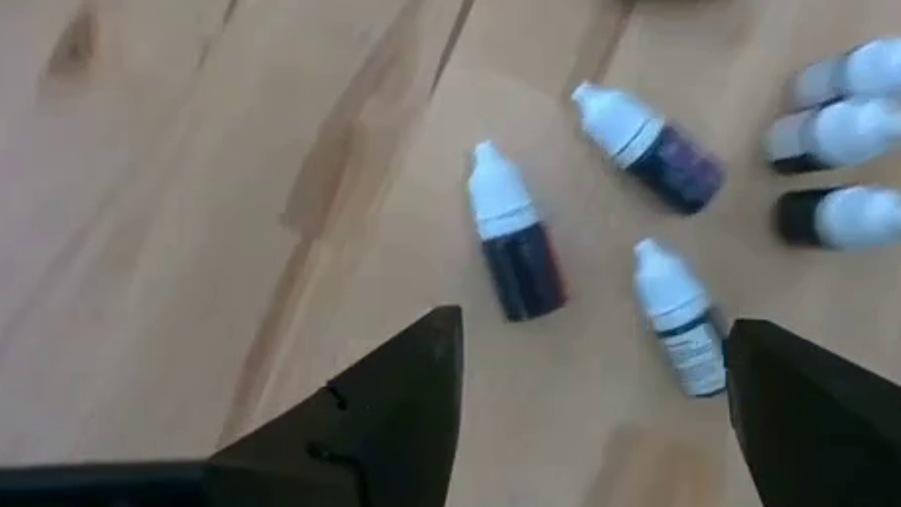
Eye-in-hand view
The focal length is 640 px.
> Splitting the image down the middle, would the left piece hold more or less of the small white-capped bottle near [685, 320] than the right piece?
Less
> From which side of the photo should a sideways-moving cover start so that the small food coloring bottle near [523, 263] stays visible longer than the small white-capped bottle near [685, 320], left or right?
Right
